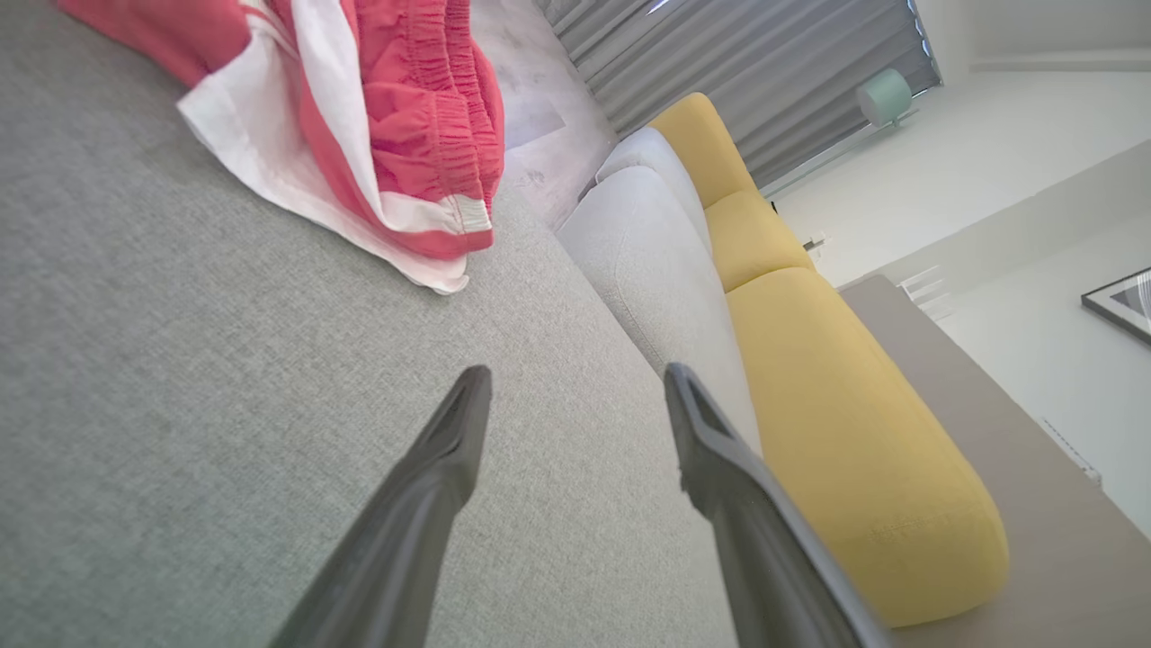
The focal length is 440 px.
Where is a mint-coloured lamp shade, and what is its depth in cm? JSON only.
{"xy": [885, 93], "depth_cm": 255.3}
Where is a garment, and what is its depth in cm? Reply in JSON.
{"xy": [381, 93], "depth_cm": 19.0}
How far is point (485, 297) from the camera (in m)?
0.25
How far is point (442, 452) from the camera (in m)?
0.08
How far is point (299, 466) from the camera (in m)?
0.14
